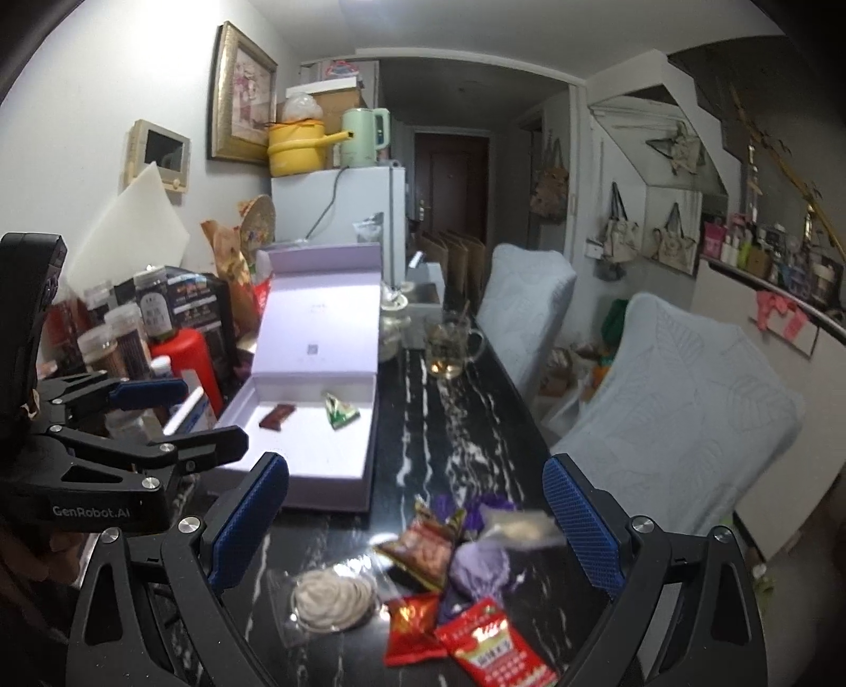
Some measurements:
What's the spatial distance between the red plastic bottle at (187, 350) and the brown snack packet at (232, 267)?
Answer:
17.1 cm
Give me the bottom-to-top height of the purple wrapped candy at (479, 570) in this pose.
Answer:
3.5 cm
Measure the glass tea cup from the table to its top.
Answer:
10.5 cm
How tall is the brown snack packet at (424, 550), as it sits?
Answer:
5.4 cm
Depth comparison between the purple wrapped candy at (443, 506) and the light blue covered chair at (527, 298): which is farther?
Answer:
The light blue covered chair
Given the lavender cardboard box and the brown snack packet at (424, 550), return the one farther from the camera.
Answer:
The lavender cardboard box
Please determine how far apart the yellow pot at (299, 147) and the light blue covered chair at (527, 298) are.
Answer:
92.3 cm
